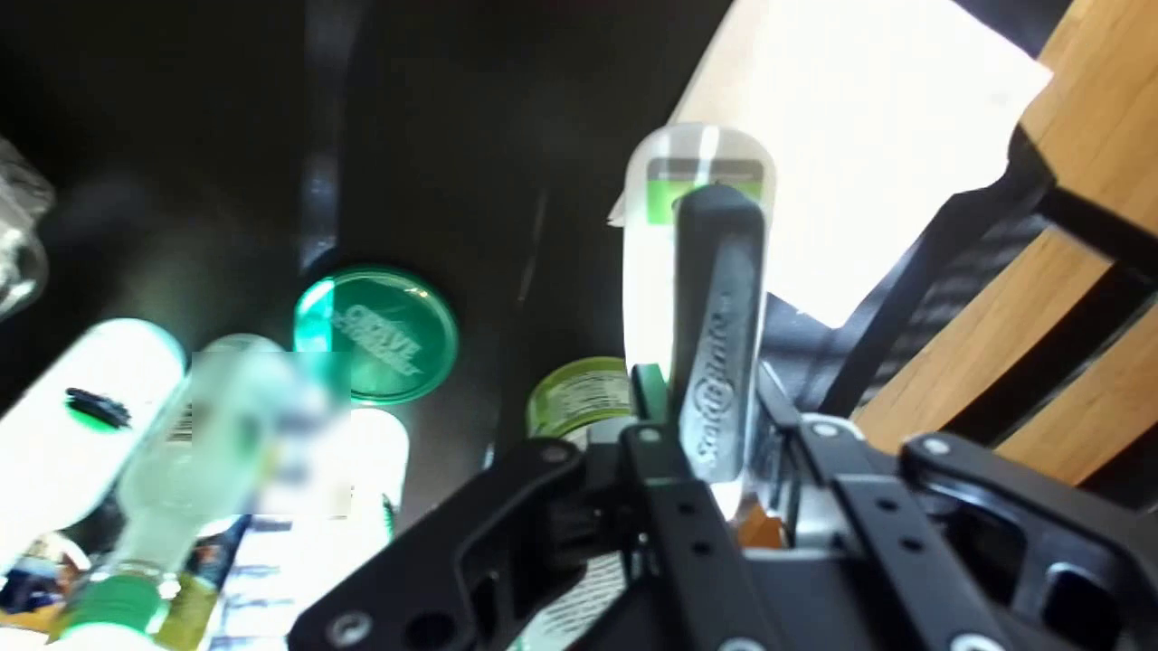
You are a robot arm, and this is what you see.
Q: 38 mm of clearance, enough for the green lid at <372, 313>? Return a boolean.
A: False
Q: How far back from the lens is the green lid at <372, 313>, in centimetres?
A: The depth is 35.3 cm.
